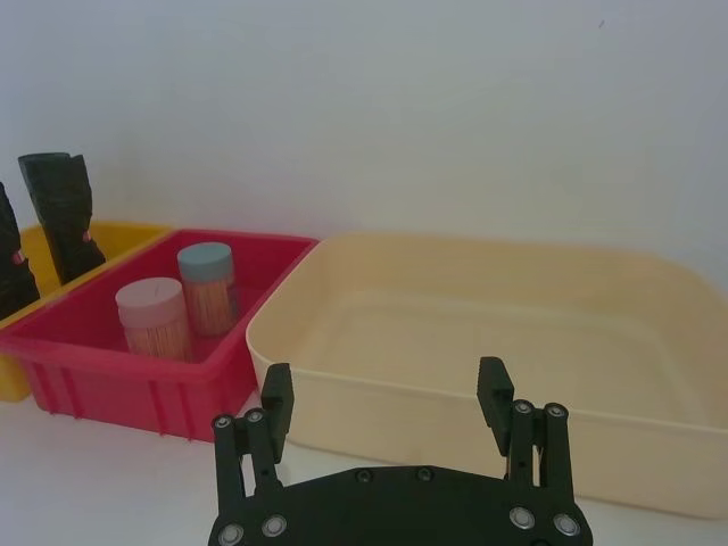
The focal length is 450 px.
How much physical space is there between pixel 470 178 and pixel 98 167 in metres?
0.437

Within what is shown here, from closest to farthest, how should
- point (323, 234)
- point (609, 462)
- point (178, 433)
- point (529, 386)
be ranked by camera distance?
point (609, 462)
point (178, 433)
point (529, 386)
point (323, 234)

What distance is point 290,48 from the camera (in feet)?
1.437

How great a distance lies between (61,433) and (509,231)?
0.433m

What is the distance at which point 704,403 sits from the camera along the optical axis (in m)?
0.346

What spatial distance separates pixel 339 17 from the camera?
1.372 ft

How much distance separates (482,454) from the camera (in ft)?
0.875

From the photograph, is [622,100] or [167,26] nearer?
[622,100]

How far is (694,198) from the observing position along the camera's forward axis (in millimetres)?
423

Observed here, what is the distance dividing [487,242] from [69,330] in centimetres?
39.5

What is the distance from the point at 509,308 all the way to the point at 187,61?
1.403ft

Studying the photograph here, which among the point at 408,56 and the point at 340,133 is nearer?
the point at 408,56

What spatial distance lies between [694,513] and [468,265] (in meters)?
0.276

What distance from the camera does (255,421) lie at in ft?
0.464

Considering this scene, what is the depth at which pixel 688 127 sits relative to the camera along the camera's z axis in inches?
15.75

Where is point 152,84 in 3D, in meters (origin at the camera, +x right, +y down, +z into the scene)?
(-0.229, -0.203, 0.481)

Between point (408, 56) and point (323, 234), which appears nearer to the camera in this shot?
point (408, 56)

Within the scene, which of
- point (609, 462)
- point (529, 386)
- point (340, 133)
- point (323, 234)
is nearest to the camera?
point (609, 462)

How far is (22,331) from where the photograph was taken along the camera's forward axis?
33.4 cm

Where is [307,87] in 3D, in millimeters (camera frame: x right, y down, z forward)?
(-57, -186, 450)

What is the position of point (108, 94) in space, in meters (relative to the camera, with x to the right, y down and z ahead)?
(-0.286, -0.198, 0.496)

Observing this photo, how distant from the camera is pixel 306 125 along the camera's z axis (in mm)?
466
